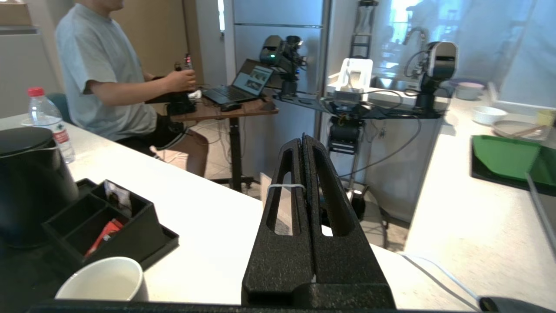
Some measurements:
Compare the depth of the surface at x=135, y=210 and the surface at x=422, y=161. Which is farther? -> the surface at x=422, y=161
Compare the depth of the surface at x=186, y=230 and the surface at x=272, y=47. Which is farther? -> the surface at x=272, y=47
Compare the depth of the surface at x=517, y=171 and the surface at x=340, y=133. Which is farther? -> the surface at x=340, y=133
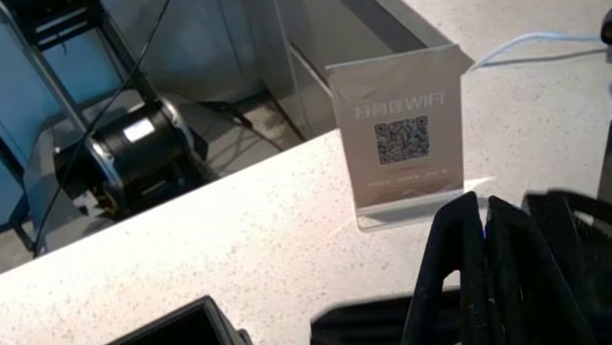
Compare the depth of the surface at x=284, y=99 and the surface at x=271, y=203. Which is farther? -> the surface at x=284, y=99
Compare the depth of the surface at x=470, y=6 and the surface at x=113, y=60. Which is farther? -> the surface at x=113, y=60
Compare the depth of the surface at x=295, y=255 and the surface at x=366, y=332. Which is farther? -> the surface at x=295, y=255
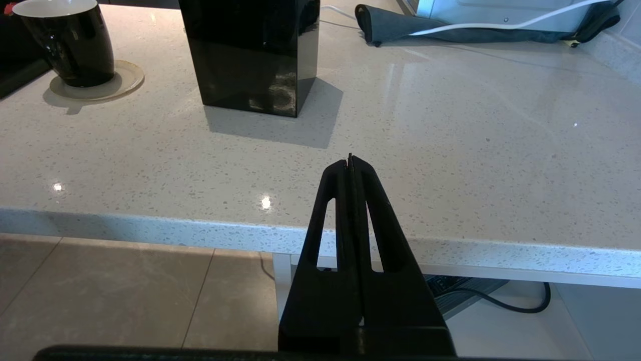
Compare the depth of the surface at x=445, y=89 and the surface at x=178, y=333. Which is farther? -> the surface at x=178, y=333
Compare the depth of the surface at x=619, y=235 and the surface at x=580, y=33. Which is farther? -> the surface at x=580, y=33
Compare the depth of the surface at x=462, y=89 and the surface at x=63, y=187. Which is farther? -> the surface at x=462, y=89
